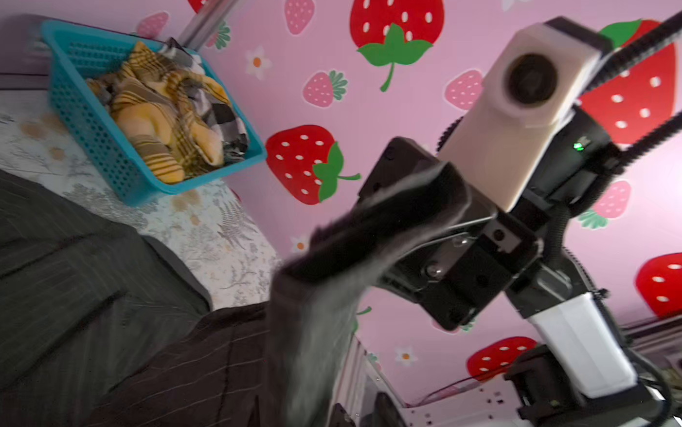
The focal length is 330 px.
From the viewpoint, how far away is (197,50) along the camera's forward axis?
0.70 metres

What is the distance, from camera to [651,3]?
544 millimetres

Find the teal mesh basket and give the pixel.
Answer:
[93,128]

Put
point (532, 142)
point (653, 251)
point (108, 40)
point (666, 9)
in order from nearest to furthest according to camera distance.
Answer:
point (532, 142) < point (108, 40) < point (666, 9) < point (653, 251)

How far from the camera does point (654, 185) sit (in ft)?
2.01

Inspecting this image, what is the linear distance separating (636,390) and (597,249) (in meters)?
0.35

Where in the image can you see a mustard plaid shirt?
(164, 118)

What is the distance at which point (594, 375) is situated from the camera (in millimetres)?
374

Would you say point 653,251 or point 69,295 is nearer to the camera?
point 69,295

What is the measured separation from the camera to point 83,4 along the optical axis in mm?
459

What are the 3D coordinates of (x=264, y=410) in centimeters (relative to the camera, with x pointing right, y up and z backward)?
(-1.6, -3.9, -6.7)

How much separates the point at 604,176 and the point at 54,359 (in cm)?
52.0

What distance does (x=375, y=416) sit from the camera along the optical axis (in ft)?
0.28

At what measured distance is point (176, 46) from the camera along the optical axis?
60.2cm

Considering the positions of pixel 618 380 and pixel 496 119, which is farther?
pixel 618 380

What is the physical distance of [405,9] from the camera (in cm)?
61.4

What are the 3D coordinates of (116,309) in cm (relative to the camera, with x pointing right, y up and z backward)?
(-27.9, -11.1, -38.1)

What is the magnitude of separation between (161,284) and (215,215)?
21.2cm

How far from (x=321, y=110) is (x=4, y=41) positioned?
0.50 metres
